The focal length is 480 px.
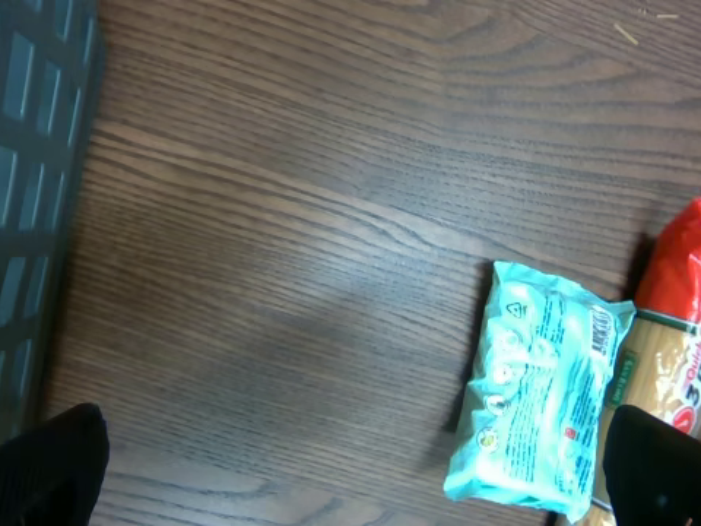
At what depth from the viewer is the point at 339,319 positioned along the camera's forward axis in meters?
0.26

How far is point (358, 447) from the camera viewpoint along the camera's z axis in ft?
0.87

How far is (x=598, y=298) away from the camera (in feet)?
0.88

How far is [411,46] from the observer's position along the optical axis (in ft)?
0.88

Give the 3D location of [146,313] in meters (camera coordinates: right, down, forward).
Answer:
(-0.110, 0.027, 0.255)

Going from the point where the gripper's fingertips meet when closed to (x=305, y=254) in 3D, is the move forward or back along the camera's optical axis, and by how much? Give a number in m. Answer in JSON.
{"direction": "forward", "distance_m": 0.167}

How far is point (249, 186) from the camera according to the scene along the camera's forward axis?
25.9cm

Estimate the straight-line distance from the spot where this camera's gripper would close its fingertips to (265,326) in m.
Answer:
0.17

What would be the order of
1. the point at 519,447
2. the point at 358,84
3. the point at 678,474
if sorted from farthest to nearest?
the point at 358,84
the point at 519,447
the point at 678,474

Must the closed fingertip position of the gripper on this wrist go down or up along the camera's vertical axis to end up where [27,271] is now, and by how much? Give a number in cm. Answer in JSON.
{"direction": "up", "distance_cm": 3.1}

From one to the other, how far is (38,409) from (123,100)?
0.17m

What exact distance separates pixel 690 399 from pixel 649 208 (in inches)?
4.34

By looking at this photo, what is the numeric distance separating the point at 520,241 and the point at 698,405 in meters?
0.13

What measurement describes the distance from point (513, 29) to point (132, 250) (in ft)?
0.81

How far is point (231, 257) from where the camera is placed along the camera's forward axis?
259 millimetres

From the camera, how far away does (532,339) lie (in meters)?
0.25

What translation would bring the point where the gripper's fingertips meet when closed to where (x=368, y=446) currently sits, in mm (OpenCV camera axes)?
(11, 69, 171)

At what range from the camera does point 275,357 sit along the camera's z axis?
0.26 metres

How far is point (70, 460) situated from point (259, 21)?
0.24 metres

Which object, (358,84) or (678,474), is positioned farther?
(358,84)

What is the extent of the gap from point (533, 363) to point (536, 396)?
1.7 centimetres

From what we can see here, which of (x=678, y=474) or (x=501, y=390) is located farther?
(x=501, y=390)

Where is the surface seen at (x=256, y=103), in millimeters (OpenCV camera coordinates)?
(-51, -87, 259)

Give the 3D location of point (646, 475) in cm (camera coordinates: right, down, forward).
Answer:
(5.0, 3.6, 7.9)

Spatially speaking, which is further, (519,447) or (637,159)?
(637,159)

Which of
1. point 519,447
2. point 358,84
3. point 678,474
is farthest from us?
point 358,84

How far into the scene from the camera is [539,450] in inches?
9.58
